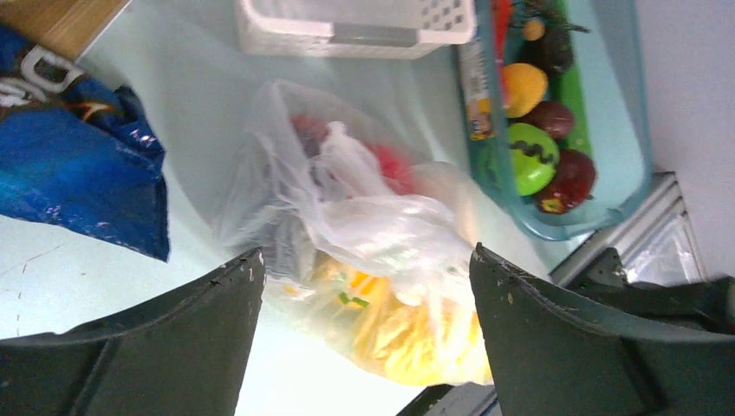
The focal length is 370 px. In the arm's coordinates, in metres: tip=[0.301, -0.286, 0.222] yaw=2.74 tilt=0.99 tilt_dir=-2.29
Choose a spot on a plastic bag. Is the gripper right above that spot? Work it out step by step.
Plastic bag: pixel (368, 251)
Going straight down, the gripper lands at: (313, 247)
Offset right in the image ≈ 0.028 m
Offset up in the image ≈ -0.002 m
Image right, in the arm's axes = (cos(yaw), sin(yaw)) = (cos(2.74), sin(2.74)) = (-0.920, 0.391)
Image up, in the arm's axes = (-sin(yaw), cos(yaw)) = (-0.391, -0.920)
Move = offset right × image right + offset up × image up = 0.028 × (-0.920, 0.391) + (-0.002) × (-0.391, -0.920) = (-0.025, 0.013) m
New position = tip + move = (0.301, -0.286) + (-0.025, 0.013) = (0.276, -0.273) m
Distance to move = √((-0.025)² + 0.013²) = 0.028 m
Lined up (within 0.02 m)? 0.028 ≥ 0.02, so no
